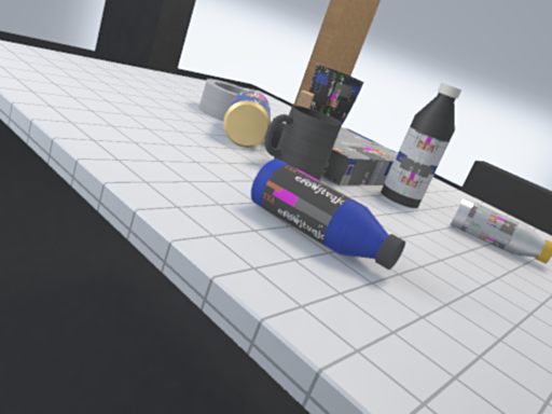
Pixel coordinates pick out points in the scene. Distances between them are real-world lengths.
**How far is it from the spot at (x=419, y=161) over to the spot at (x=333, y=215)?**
about 295 millimetres

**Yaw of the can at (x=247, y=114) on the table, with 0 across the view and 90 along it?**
about 90°

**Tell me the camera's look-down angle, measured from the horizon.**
about 19°

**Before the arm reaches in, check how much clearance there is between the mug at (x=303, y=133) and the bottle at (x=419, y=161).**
about 104 millimetres

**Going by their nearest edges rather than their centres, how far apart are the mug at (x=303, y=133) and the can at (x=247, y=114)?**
about 25 millimetres

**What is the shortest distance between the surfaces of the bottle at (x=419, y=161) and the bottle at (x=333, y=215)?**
about 241 millimetres

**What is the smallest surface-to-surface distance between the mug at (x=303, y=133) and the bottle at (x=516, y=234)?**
about 190 millimetres

